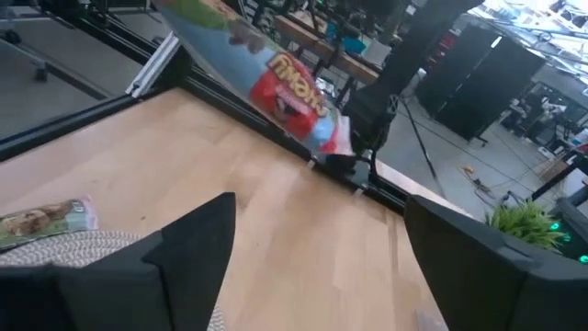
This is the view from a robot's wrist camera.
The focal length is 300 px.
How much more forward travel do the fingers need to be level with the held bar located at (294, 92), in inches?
Close to 1.4in.
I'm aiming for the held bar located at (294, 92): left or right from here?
The held bar located at (294, 92)? left.
